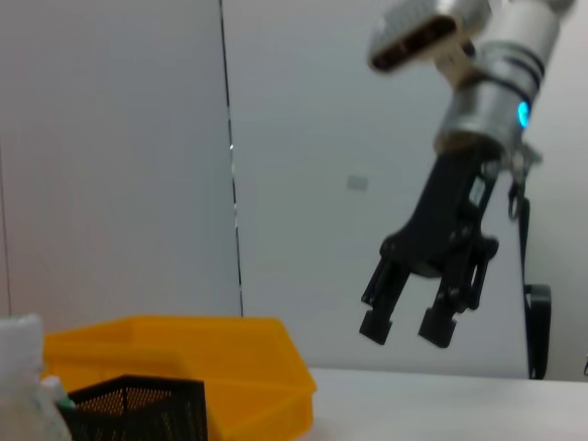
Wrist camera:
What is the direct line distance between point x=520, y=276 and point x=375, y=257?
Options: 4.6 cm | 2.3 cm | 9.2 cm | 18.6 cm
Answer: 18.6 cm
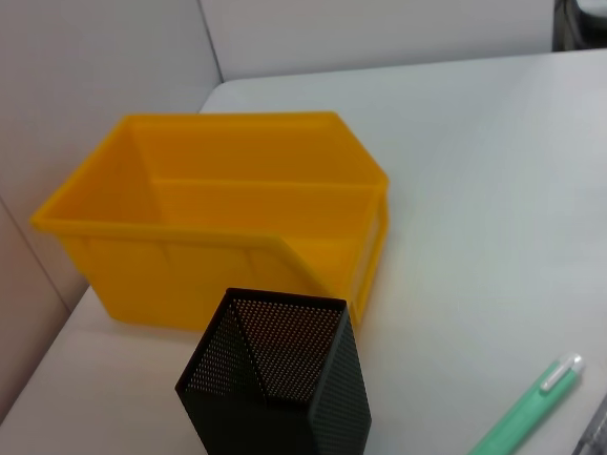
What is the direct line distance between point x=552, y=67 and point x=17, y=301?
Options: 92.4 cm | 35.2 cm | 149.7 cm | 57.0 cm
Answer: 57.0 cm
